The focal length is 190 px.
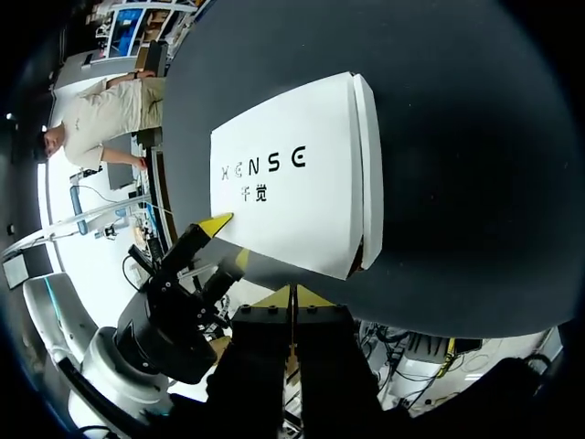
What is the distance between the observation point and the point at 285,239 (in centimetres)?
14.5

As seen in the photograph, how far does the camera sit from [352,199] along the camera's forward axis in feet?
0.36

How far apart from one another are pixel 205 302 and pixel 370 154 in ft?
0.65

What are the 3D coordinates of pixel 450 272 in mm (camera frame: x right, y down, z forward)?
(128, 43, 116)

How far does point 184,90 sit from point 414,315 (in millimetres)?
627

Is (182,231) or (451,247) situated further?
(182,231)

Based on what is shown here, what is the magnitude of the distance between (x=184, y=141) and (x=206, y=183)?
0.525ft

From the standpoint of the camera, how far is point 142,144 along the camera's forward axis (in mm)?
1072

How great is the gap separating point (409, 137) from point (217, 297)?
9.30 inches

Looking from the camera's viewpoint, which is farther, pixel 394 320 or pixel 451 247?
pixel 394 320

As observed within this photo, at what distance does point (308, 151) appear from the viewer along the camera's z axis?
0.12 m

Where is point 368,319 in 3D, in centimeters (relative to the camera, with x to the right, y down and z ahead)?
(8.0, 10.8, 17.8)

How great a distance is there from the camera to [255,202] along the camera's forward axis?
0.536 ft

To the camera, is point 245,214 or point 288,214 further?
point 245,214

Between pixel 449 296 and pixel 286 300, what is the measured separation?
0.14 meters

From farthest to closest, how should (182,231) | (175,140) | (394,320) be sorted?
(182,231) > (175,140) > (394,320)

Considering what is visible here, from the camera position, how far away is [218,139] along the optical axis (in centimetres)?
19.9

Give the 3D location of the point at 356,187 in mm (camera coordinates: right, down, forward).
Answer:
(37, -19, 111)

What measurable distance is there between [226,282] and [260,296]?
1721 millimetres

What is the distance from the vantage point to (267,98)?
0.647ft

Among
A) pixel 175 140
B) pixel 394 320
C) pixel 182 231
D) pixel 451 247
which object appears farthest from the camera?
pixel 182 231

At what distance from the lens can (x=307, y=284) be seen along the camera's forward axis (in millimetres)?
224

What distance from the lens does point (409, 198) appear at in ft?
0.43
